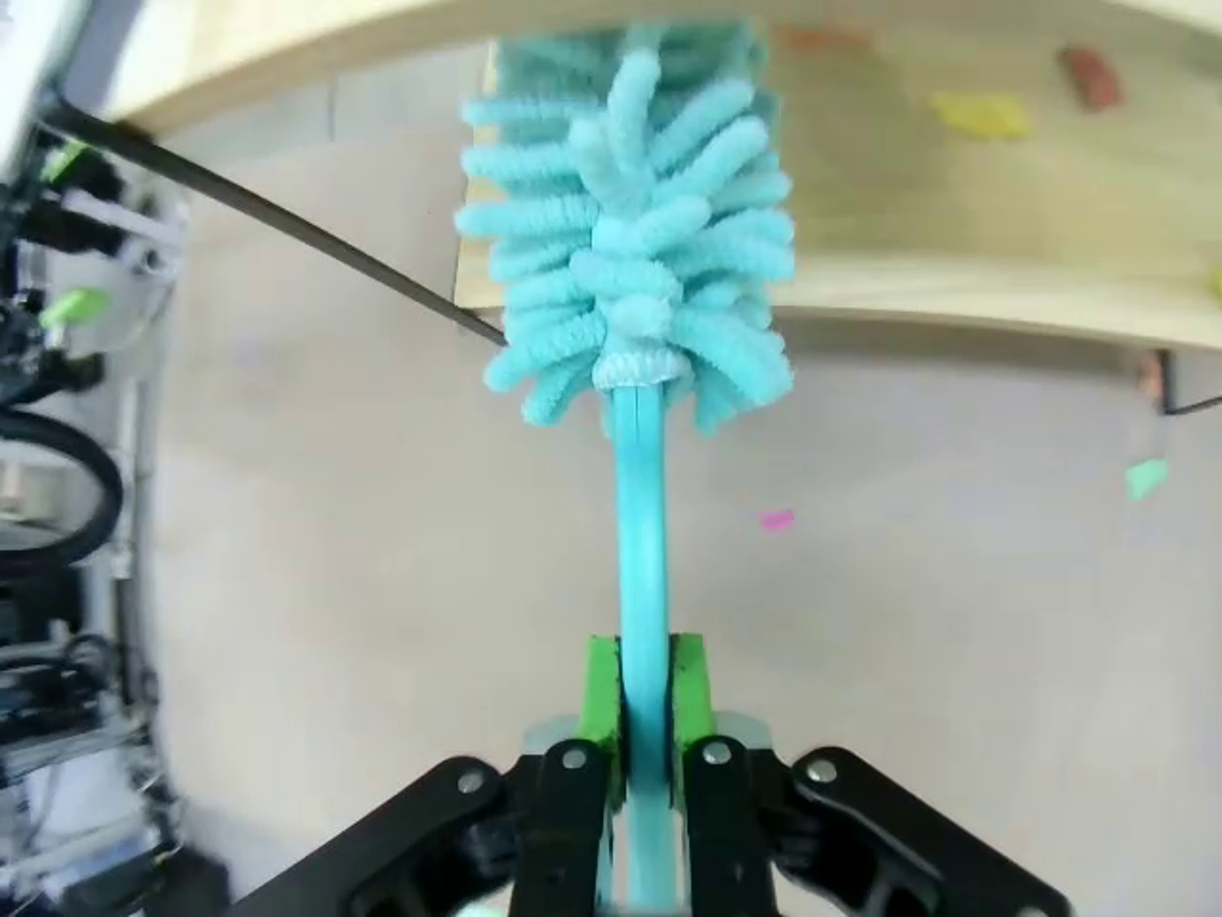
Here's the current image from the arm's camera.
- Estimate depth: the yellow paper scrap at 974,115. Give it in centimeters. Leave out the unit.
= 22.9
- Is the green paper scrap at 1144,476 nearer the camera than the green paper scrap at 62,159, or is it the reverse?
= green paper scrap at 62,159
